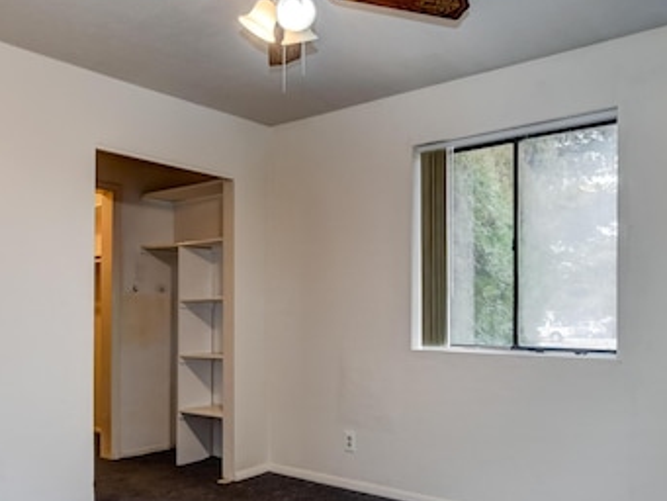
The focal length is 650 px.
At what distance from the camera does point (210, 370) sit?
201 inches

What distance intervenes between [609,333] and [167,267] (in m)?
3.51

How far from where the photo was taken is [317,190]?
450 centimetres

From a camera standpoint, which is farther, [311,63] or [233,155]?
[233,155]

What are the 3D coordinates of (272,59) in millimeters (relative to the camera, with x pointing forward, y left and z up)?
(2897, 271, 825)

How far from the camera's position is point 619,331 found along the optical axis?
10.7 ft

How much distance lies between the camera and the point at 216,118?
4.41m

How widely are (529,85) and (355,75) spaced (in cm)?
94

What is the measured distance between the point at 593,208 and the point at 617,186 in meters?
0.18

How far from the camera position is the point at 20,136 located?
132 inches

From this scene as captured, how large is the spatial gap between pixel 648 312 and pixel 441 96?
5.49 ft

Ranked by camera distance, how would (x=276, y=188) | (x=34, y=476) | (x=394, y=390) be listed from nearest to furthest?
(x=34, y=476) → (x=394, y=390) → (x=276, y=188)

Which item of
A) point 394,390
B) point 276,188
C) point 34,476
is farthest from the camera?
point 276,188

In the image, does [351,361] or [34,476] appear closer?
[34,476]

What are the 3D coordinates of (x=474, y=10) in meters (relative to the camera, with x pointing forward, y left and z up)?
(3.02, -0.62, 1.06)

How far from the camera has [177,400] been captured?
194 inches

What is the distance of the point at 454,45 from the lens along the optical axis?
3.40m

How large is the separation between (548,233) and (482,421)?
1099mm

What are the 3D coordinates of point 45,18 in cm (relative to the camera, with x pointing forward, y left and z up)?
(301, 133, 106)

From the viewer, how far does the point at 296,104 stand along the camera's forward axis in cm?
430

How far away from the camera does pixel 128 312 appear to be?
5.11 metres

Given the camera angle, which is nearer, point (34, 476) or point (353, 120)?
point (34, 476)

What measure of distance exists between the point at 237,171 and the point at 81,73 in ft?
4.15
